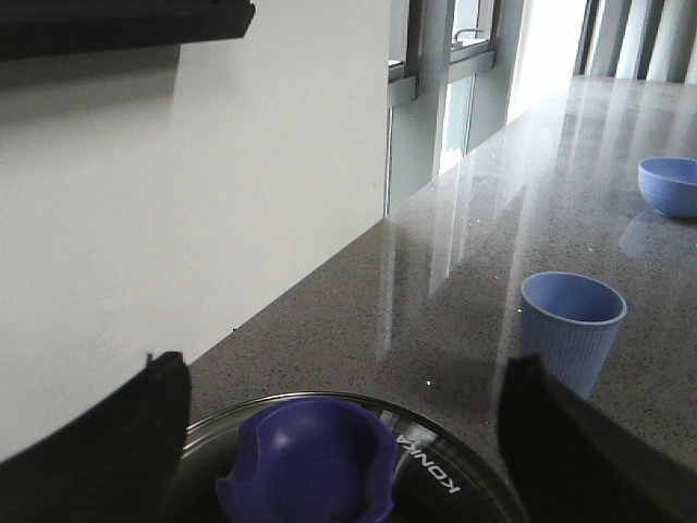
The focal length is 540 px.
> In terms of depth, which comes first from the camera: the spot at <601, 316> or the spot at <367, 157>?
Of the spot at <601, 316> and the spot at <367, 157>, the one in front from the camera's view is the spot at <601, 316>.
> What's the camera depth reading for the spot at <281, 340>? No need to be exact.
The distance from the camera to the spot at <281, 340> comes out to 56 cm.
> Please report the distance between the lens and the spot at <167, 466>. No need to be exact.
Relative to the camera, the spot at <167, 466> sits at a depth of 10 cm.
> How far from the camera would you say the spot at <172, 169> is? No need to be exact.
The spot at <172, 169> has a depth from the camera of 44 cm.
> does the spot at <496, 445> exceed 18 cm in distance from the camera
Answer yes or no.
yes
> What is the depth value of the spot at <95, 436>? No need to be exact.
In camera coordinates, the spot at <95, 436> has a depth of 8 cm.
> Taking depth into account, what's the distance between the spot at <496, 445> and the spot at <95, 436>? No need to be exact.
The Euclidean distance from the spot at <496, 445> to the spot at <95, 436> measures 42 cm.
